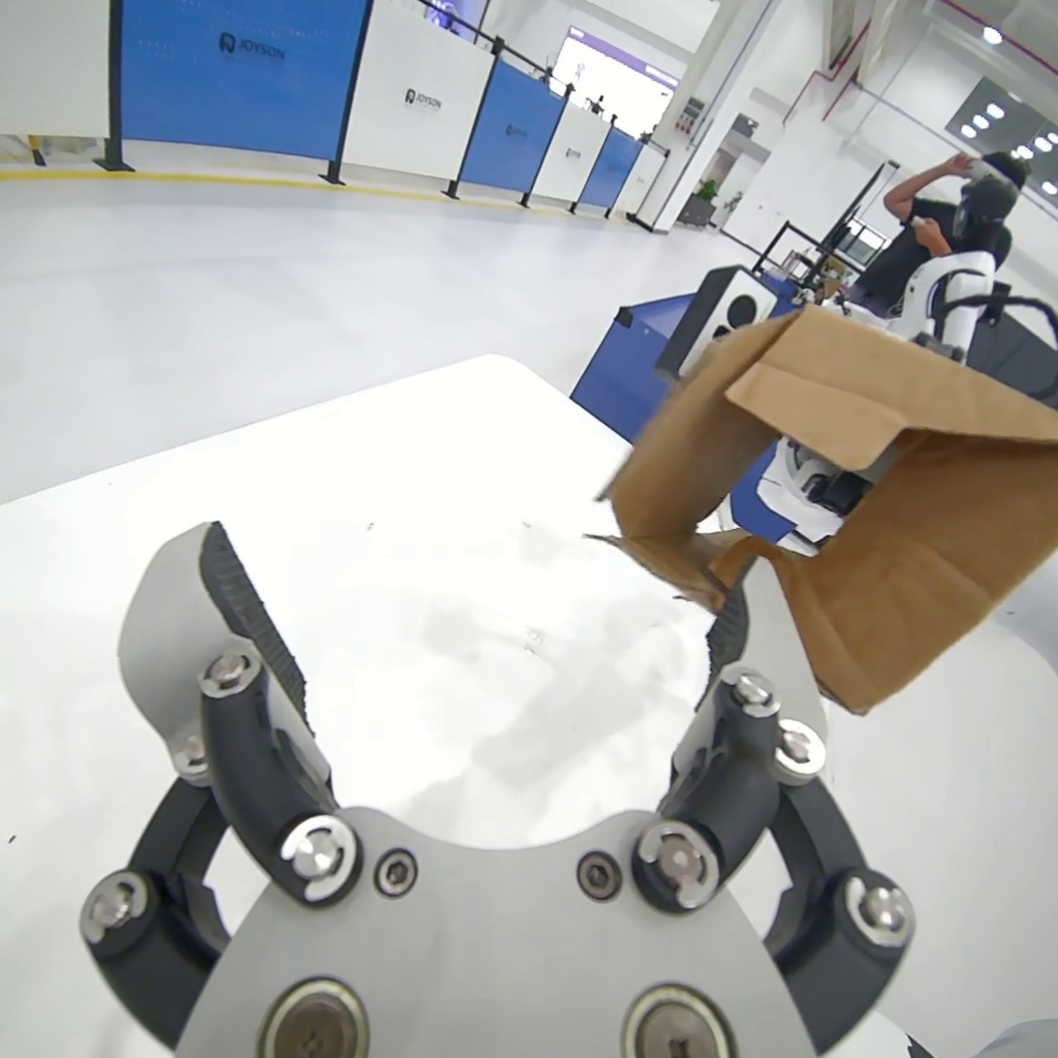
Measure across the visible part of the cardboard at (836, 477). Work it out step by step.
Physical size: about 8.4 cm
Edge pixels: (688, 374), (1005, 594)
Size in pixels = sqrt((1005 - 688)^2 + (594 - 374)^2) = 386 px
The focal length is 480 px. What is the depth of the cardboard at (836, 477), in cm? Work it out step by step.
Depth = focal length * physical size / size in pixels = 480 * 8.4 / 386 = 10.4 cm
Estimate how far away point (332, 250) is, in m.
2.433
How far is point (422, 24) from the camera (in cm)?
290.2
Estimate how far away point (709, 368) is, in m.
0.117
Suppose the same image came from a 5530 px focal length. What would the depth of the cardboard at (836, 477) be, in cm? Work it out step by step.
Depth = focal length * physical size / size in pixels = 5530 * 8.4 / 386 = 120.3 cm
